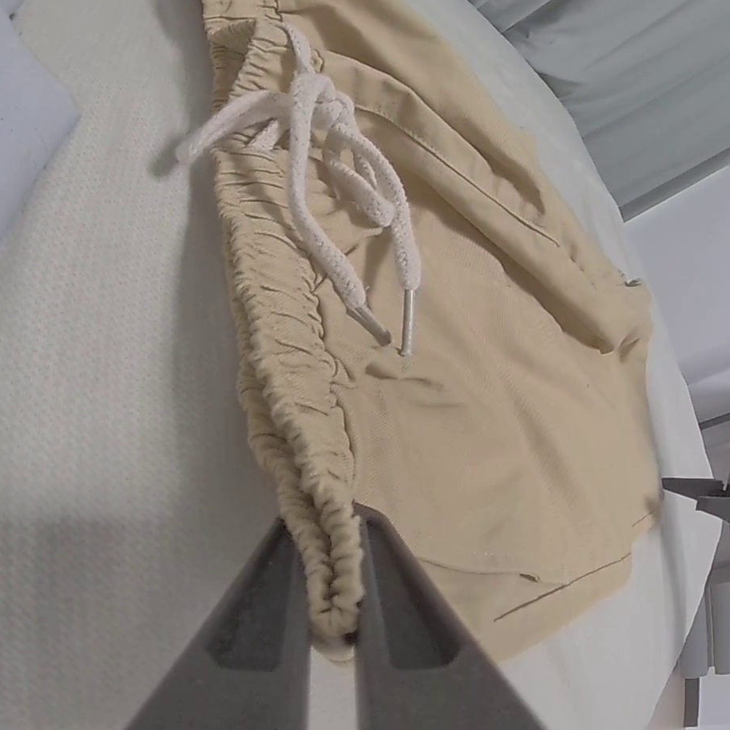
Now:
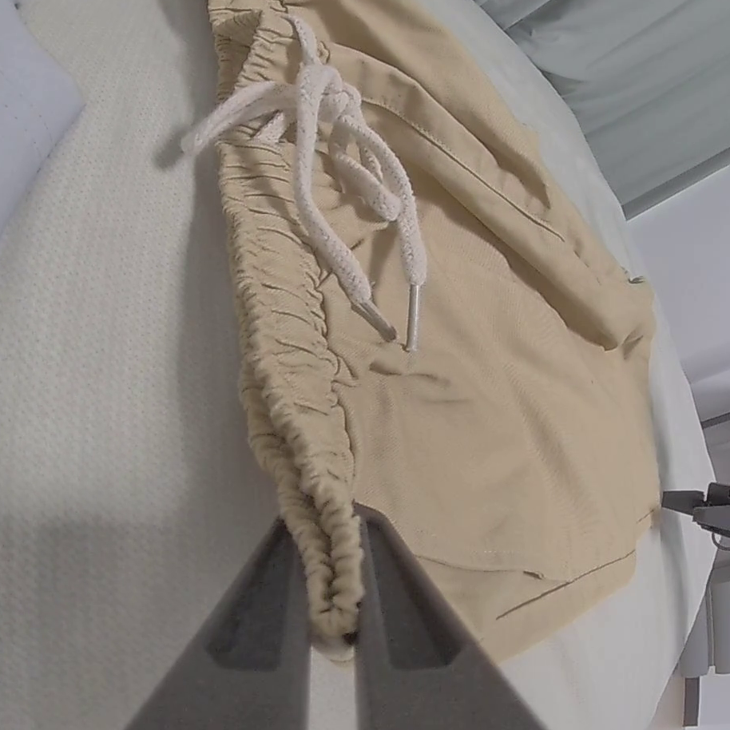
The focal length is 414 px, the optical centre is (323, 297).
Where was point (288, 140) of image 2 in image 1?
[282, 148]
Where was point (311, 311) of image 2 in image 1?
[308, 314]
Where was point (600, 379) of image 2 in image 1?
[596, 383]
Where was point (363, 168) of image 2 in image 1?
[357, 174]
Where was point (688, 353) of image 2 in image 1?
[686, 355]
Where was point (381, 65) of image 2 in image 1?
[374, 72]
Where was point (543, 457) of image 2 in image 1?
[538, 461]
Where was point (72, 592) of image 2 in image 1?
[69, 596]
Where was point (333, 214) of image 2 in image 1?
[327, 220]
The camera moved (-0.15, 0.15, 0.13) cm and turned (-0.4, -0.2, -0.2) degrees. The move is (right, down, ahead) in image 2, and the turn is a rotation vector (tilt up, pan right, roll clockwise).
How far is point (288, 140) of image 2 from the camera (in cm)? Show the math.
In image 1: (282, 148)
Lens distortion: small
Without the rotation = (282, 148) rotated by (0.4, 0.2, 0.2) degrees = (284, 145)
Shift in y = 145 - 140 = 5 px, too small to triangulate
Depth ~ 12.8 cm
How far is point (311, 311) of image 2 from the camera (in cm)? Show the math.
In image 1: (308, 314)
Lens distortion: small
Without the rotation = (308, 314) rotated by (0.4, 0.2, 0.2) degrees = (309, 311)
Shift in x = 309 - 311 = -2 px, too small to triangulate
Depth ~ 10.8 cm
